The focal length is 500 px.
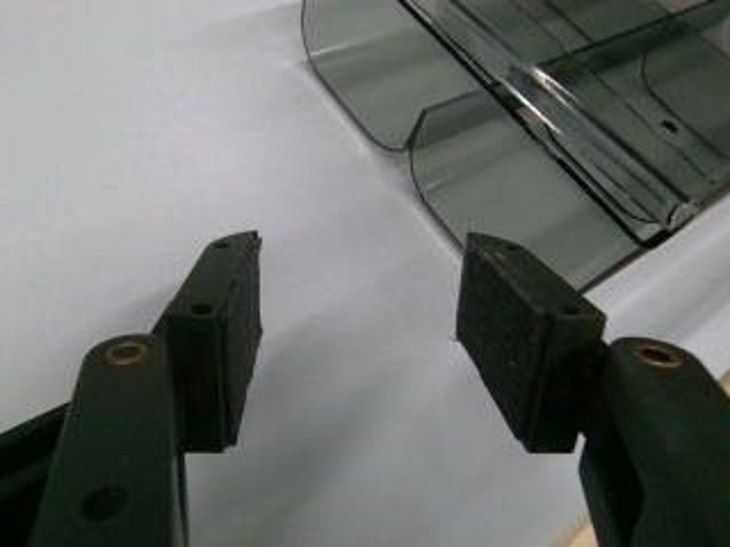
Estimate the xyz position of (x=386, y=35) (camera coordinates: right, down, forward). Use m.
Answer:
(0.008, -0.089, 0.186)

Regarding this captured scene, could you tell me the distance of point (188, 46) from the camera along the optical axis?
0.162 m

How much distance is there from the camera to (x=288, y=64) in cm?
16.9

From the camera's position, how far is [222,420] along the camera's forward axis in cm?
7.8

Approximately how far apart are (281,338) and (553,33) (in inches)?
7.01

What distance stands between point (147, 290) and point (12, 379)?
34 mm

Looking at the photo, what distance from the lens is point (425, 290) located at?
0.452 feet

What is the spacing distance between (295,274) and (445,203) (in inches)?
2.06

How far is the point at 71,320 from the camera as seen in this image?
0.364 ft

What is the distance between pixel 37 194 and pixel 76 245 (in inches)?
0.76

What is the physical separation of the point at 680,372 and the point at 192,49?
0.163 metres

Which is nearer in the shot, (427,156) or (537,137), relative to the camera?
(427,156)

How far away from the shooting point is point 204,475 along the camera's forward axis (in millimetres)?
103

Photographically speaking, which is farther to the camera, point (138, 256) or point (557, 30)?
point (557, 30)

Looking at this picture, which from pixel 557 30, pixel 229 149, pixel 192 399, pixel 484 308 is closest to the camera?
pixel 192 399

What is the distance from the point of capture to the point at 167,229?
0.128 m

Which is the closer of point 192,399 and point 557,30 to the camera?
point 192,399

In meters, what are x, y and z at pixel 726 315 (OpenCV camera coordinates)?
(0.110, 0.013, 0.159)

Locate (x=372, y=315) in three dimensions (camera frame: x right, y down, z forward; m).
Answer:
(0.002, 0.011, 0.130)

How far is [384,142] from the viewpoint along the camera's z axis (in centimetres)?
15.8

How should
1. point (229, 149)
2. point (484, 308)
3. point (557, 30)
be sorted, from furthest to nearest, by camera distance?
1. point (557, 30)
2. point (229, 149)
3. point (484, 308)

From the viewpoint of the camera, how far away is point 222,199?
136 millimetres

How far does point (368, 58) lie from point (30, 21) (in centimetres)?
11.2
